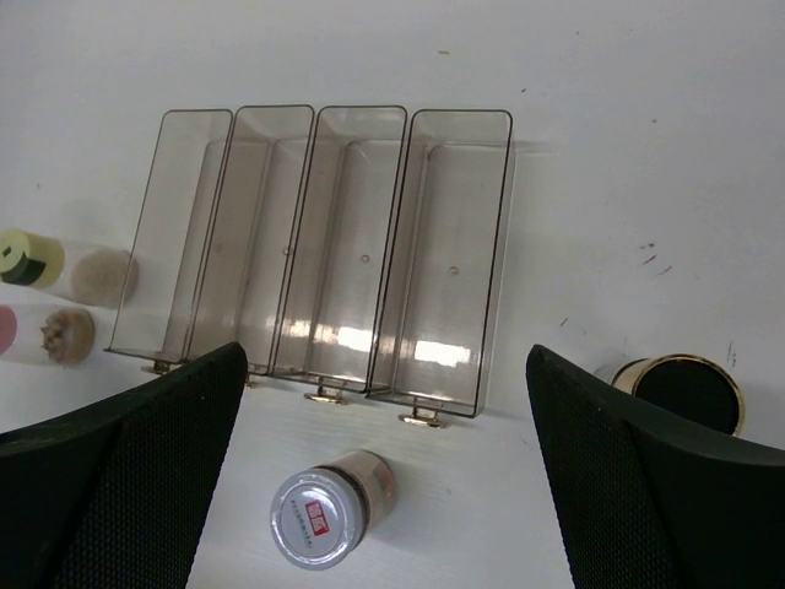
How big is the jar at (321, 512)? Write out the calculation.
True size ≈ 10.1 cm
Opposite edges: (282, 552), (378, 457)
Size in the image = √((378 - 282)² + (552 - 457)²) = 135 px
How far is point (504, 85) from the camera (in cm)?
42.2
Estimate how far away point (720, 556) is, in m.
0.061
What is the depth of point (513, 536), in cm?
36.1
